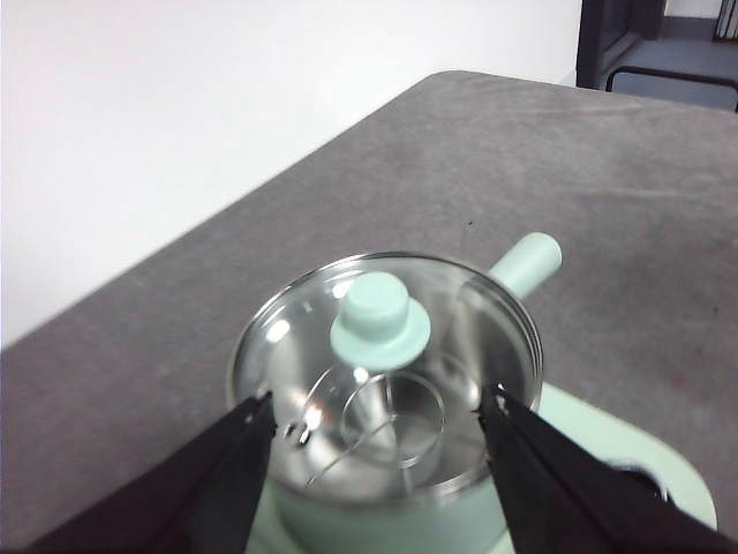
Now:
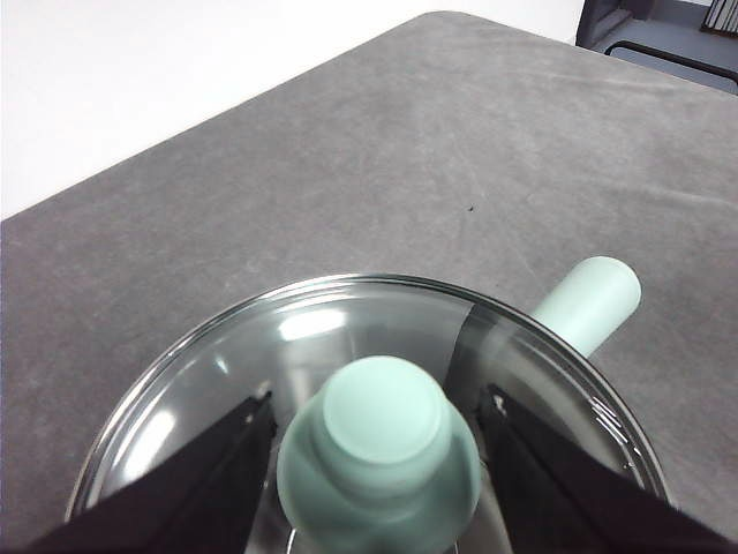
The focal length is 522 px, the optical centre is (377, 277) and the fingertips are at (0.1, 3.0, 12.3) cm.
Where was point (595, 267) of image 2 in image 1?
[530, 240]
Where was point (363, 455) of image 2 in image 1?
[364, 306]
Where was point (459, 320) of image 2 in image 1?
[436, 277]
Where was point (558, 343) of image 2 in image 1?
[497, 284]
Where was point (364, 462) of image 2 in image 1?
[365, 309]
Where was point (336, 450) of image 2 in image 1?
[353, 308]
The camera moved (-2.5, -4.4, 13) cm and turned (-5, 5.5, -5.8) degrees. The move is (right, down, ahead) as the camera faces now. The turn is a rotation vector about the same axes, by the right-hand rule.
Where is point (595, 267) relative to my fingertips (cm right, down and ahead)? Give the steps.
Match in image 1: (530, 240)
Lens distortion: small
With the camera's turn undone = (530, 240) rotated by (5, -5.5, 5.8) degrees = (483, 208)
Parallax in x = 483 − 595 = -112 px
Pixels from centre = 483 − 377 = 106 px
Depth = (focal length × move right − pixels from centre × move ahead) / parallax = (522 × (-2.5) − 106 × 13) / (-112) = (-1305 − 1378) / (-112) = -2683 / (-112) = 24.0 cm
Right of the camera = (x − centre x) × depth / focal length = (595 − 377) × 24.0 / 522 = 10.0 cm
Down from the camera = (y − centre y) × depth / focal length = (267 − 277) × 24.0 / 522 = -0.5 cm
Offset = (right, down, depth) − fingertips = (10.0, -0.5, 24.0) − (0.1, 3.0, 12.3) = (9.9, -3.5, 11.7) cm
Would the fingertips close on that exact spot? no
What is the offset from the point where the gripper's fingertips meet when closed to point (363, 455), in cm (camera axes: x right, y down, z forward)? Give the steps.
Match in image 1: (364, 306)
Lens distortion: small
With the camera's turn undone = (364, 306) rotated by (5, -5.5, 5.8) degrees = (313, 256)
Parallax in y = 256 − 455 = -199 px
Pixels from centre = 256 − 277 = -21 px
Depth = (focal length × move down − pixels from centre × move ahead) / parallax = (522 × (-4.4) − (-21) × 13) / (-199) = (-2296.8 − (-273)) / (-199) = -2023.8 / (-199) = 10.2 cm
Right of the camera = (x − centre x) × depth / focal length = (363 − 377) × 10.2 / 522 = -0.3 cm
Down from the camera = (y − centre y) × depth / focal length = (455 − 277) × 10.2 / 522 = 3.5 cm
Offset = (right, down, depth) − fingertips = (-0.3, 3.5, 10.2) − (0.1, 3.0, 12.3) = (-0.4, 0.5, -2.1) cm
Would the fingertips close on that exact spot? yes
